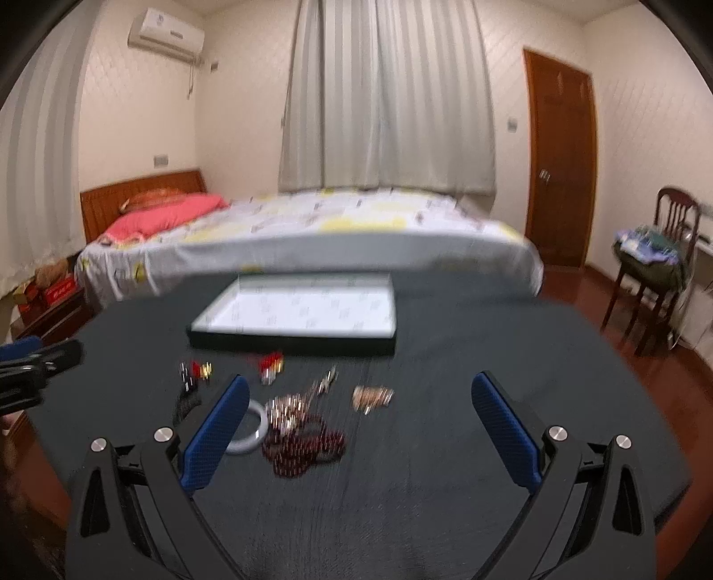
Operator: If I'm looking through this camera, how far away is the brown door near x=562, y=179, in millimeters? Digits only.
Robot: 1722
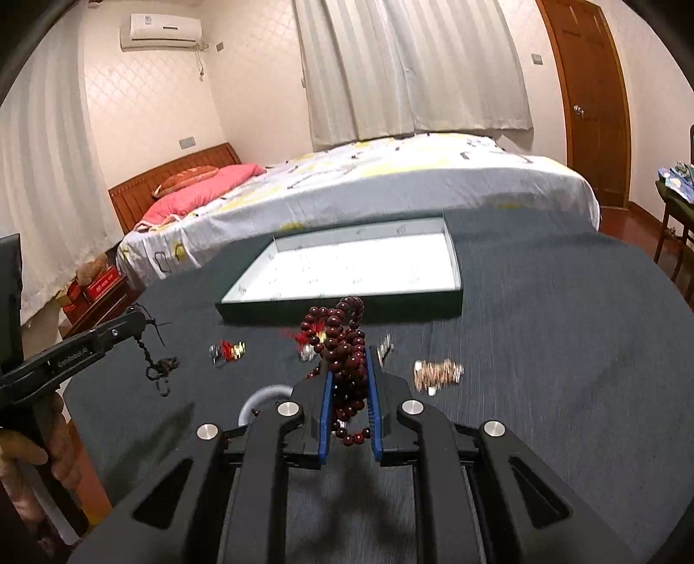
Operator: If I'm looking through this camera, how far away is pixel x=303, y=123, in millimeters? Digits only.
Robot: 1824
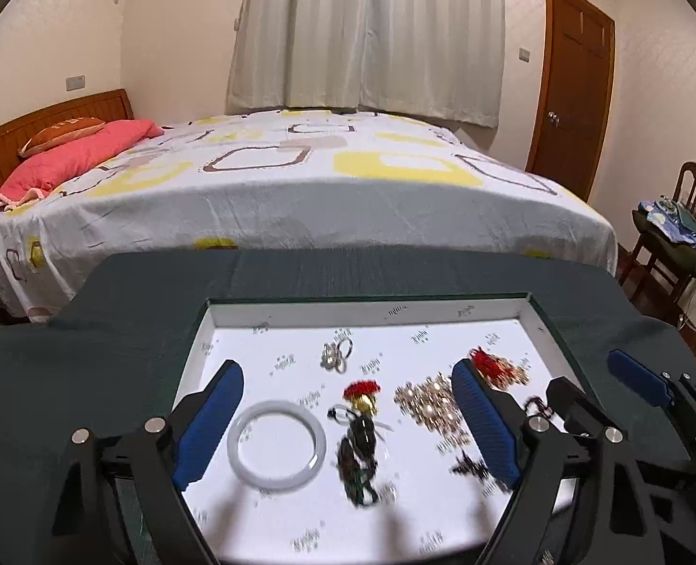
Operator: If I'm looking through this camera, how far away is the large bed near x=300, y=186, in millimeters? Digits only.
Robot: 423
